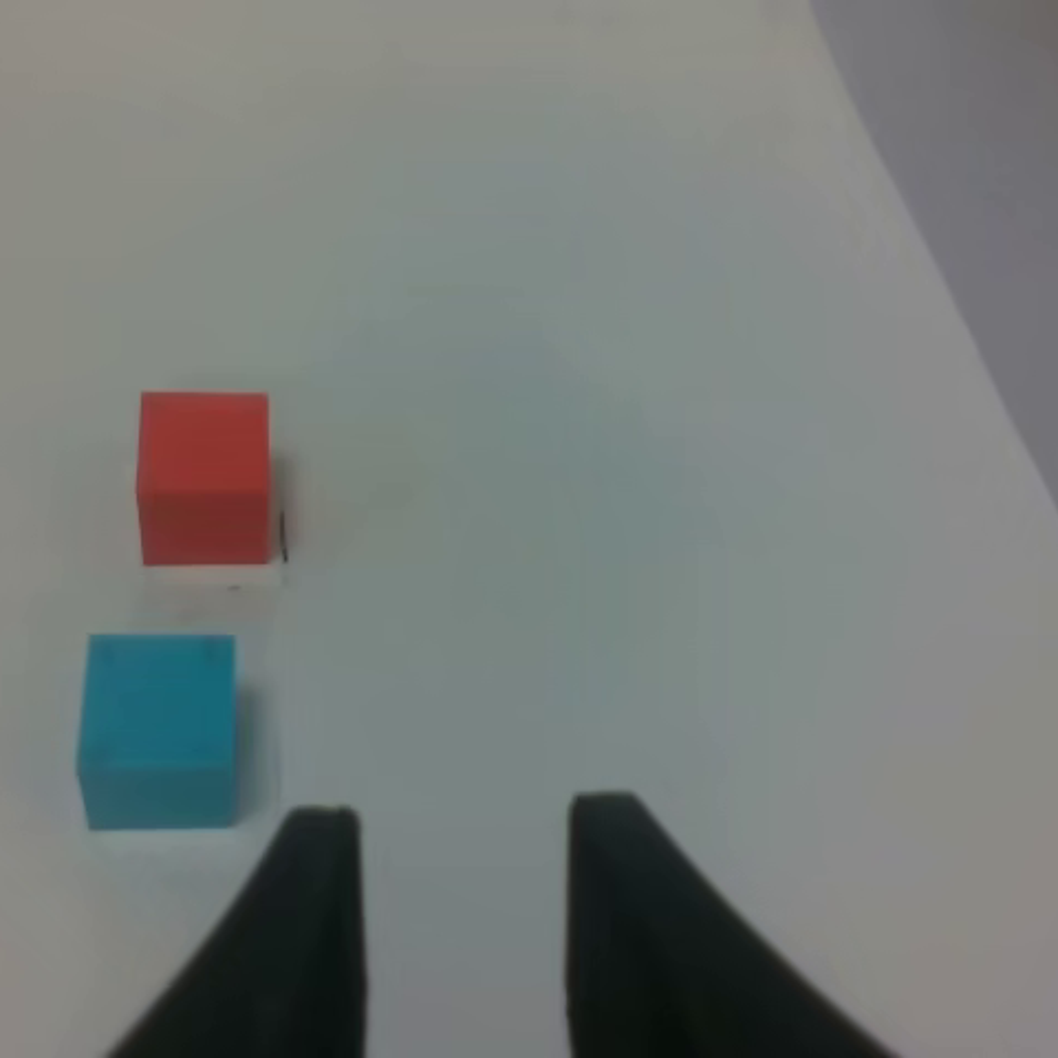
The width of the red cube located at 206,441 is 0.040 m.
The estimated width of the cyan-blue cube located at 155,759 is 0.040 m.
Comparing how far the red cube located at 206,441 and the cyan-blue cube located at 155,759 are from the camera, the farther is the red cube.
